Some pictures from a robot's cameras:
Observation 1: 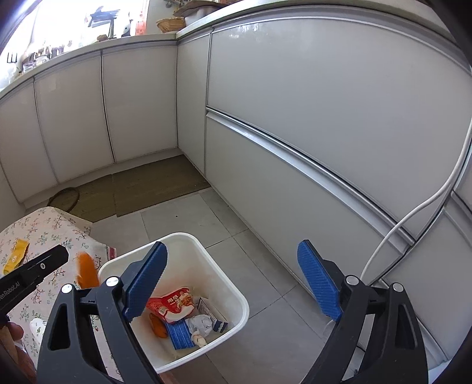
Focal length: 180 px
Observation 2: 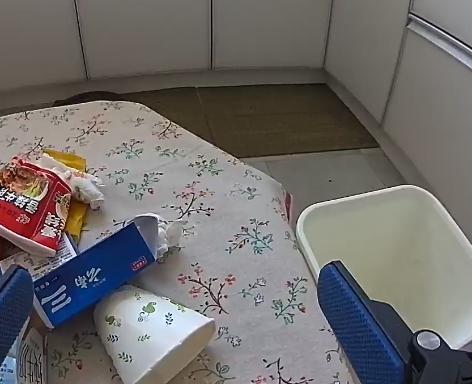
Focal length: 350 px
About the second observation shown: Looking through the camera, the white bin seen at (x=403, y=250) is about 48 cm away.
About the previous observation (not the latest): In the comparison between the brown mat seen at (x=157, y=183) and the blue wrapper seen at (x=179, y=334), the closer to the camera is the blue wrapper.
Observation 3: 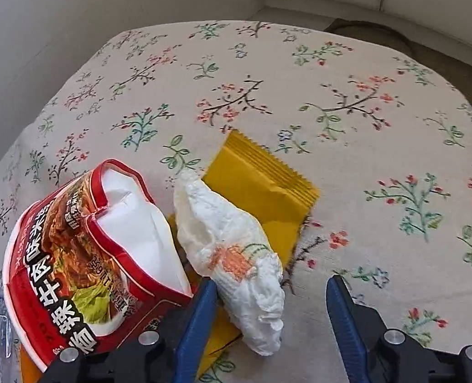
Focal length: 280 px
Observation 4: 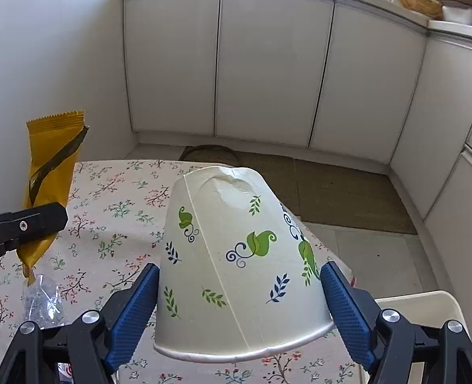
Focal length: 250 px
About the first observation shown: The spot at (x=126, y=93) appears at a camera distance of 69 cm.
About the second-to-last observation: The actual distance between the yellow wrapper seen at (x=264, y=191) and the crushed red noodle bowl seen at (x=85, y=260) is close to 9 cm.
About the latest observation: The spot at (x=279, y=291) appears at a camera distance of 9 cm.
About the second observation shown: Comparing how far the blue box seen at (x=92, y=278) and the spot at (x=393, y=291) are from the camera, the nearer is the blue box seen at (x=92, y=278).
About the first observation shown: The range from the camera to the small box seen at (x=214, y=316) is 39 cm.
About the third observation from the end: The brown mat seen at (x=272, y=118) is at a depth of 103 cm.
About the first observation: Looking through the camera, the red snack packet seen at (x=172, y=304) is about 39 cm away.
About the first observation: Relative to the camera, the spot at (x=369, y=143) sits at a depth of 22 cm.
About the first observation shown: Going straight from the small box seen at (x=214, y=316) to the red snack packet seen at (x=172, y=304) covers 11 cm.
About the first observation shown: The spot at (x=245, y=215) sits 62 cm from the camera.
